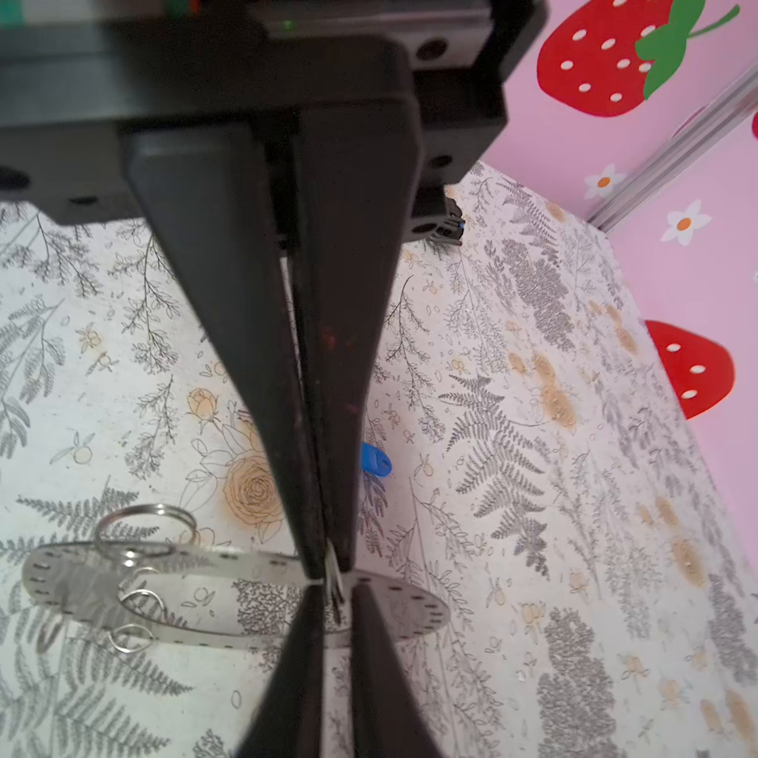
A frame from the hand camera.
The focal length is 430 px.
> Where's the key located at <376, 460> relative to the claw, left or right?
Right
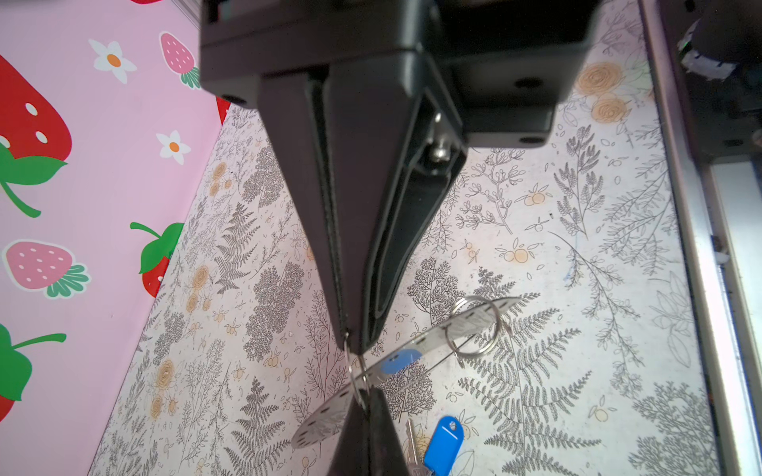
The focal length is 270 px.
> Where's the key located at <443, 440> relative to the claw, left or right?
Right
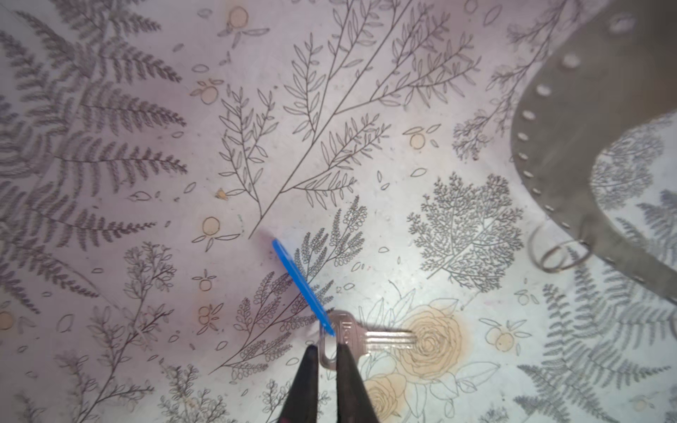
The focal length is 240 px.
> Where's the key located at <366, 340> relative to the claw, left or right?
Right
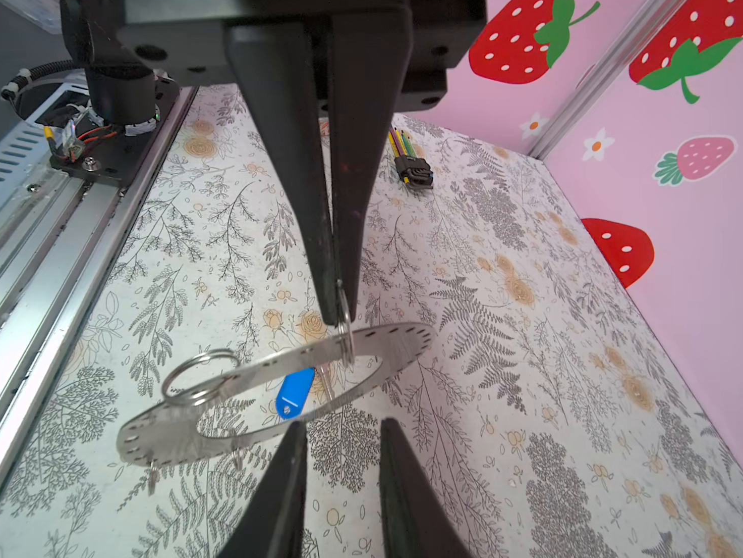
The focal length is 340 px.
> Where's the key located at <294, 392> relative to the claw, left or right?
Left
